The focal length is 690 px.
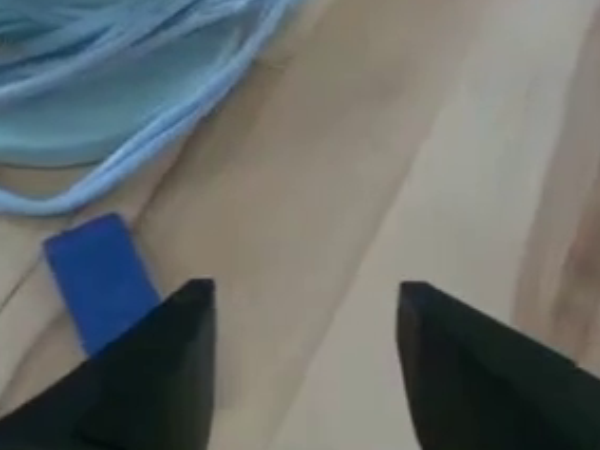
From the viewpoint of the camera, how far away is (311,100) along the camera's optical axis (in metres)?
0.19

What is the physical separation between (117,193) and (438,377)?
0.11 metres

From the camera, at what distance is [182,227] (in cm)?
17.0

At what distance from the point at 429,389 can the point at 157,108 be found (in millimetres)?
105

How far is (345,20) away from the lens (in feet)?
0.69

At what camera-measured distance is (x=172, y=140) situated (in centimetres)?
17.0

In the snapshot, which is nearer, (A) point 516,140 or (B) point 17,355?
(B) point 17,355

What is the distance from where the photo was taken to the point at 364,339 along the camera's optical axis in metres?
0.16

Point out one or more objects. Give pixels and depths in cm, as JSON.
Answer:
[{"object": "small blue block", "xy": [102, 277], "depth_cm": 15.8}]

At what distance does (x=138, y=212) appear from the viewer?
0.17 meters

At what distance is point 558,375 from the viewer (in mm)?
76

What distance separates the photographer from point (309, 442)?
0.473 feet

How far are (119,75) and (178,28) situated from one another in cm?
1.8

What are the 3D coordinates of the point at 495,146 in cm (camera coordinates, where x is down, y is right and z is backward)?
(-2.1, 5.1, -18.5)

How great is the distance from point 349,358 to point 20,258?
0.08 m

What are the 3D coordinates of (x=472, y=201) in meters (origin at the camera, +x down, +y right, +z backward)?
(-0.006, 0.043, -0.176)

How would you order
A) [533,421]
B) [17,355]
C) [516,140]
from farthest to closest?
[516,140] → [17,355] → [533,421]
